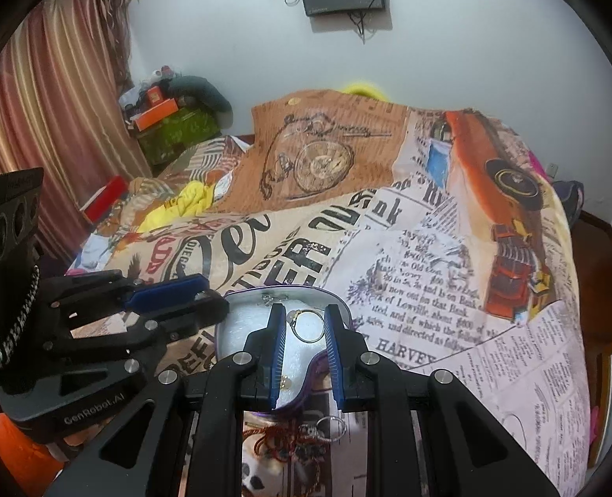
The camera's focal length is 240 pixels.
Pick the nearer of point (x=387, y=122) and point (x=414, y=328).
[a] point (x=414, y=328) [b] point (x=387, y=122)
a
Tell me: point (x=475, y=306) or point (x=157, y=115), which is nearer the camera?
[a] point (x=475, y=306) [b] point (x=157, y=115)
a
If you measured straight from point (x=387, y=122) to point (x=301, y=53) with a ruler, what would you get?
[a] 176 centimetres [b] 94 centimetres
b
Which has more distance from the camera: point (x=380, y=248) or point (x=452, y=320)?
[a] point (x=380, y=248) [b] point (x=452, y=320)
a
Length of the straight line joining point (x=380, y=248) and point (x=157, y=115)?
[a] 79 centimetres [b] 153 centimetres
b
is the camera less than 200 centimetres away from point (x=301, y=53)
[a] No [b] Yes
b
